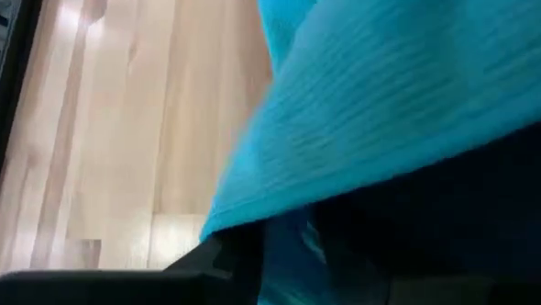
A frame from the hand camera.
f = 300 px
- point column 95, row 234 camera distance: 19.4 centimeters
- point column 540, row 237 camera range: 8.3 centimeters
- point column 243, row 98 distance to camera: 15.9 centimeters
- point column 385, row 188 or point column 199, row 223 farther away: point column 199, row 223
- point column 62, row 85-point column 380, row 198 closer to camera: point column 380, row 198
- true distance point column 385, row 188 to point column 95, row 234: 18.7 centimeters
